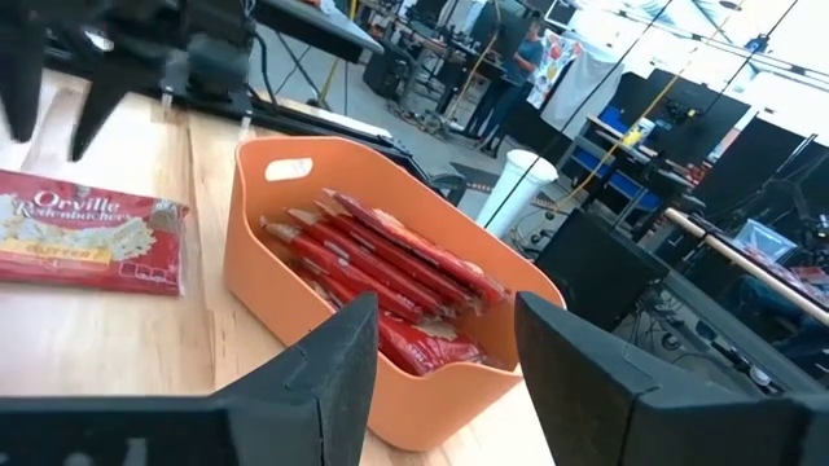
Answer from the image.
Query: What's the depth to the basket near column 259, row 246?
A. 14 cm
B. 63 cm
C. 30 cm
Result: C
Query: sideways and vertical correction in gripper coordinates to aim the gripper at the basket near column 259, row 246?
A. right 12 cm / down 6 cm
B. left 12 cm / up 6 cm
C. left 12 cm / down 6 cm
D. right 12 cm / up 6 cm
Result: C
